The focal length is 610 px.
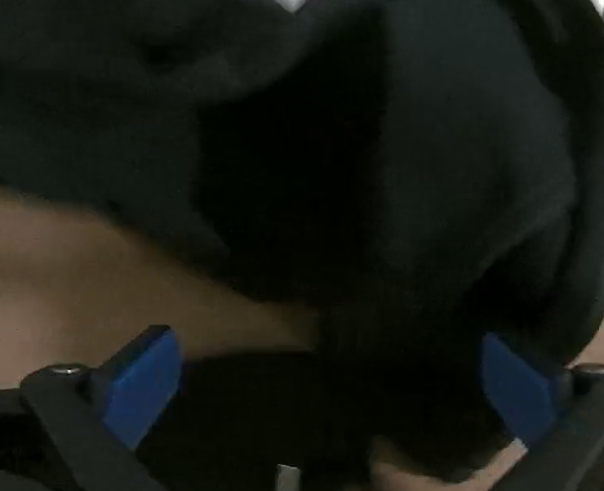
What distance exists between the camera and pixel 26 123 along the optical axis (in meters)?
0.30

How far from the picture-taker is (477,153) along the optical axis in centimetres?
24.1

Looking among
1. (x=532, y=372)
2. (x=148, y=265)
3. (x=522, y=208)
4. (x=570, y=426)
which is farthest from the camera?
(x=148, y=265)

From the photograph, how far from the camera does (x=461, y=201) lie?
242mm

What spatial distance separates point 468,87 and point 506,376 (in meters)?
0.15

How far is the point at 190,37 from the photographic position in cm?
39.1

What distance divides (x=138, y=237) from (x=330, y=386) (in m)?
0.14

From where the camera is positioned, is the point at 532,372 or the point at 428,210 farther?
the point at 428,210

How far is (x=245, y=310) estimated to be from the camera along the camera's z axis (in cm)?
34.3

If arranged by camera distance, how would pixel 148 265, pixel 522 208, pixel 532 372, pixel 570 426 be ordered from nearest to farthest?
pixel 570 426 < pixel 532 372 < pixel 522 208 < pixel 148 265

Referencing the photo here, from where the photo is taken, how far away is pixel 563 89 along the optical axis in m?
0.25

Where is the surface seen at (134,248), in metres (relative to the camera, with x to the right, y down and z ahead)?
(-0.097, 0.002, 0.343)

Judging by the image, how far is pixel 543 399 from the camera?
0.11 m

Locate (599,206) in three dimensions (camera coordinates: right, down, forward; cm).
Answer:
(12.4, -1.6, 23.3)

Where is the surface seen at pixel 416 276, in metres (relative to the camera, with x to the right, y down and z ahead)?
(0.047, 0.013, 0.249)

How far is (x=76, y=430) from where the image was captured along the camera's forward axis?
0.08m

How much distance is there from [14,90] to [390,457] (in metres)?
0.29

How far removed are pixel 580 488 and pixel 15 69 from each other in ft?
1.05

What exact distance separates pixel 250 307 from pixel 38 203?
0.452 ft

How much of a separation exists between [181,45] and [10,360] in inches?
9.04

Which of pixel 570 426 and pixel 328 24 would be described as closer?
pixel 570 426

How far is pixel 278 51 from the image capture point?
288 millimetres
